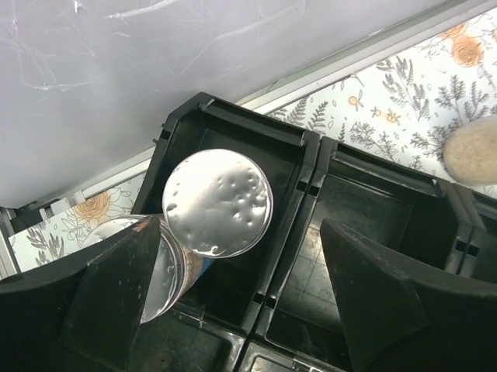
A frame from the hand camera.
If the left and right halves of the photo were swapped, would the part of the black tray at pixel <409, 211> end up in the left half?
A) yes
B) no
A)
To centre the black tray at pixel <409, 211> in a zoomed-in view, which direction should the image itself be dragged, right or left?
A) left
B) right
A)
